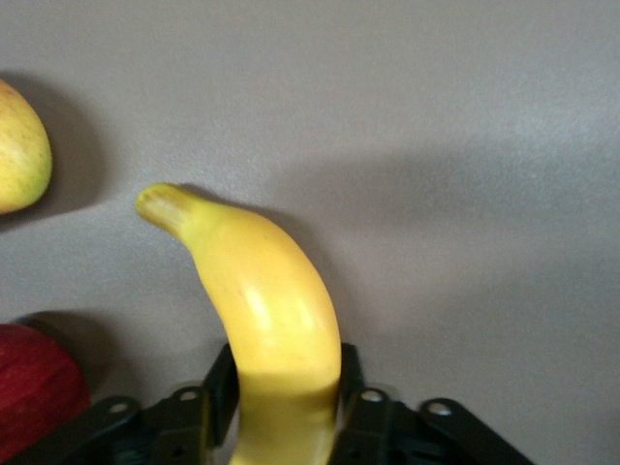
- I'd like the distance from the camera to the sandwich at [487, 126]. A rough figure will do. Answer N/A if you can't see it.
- N/A
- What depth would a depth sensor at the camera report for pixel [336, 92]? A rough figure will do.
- Approximately 15 cm
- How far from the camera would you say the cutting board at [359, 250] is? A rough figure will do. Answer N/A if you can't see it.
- N/A
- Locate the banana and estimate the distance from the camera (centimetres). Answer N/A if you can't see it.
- [270, 290], 12 cm
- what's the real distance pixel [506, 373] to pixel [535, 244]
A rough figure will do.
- Approximately 5 cm
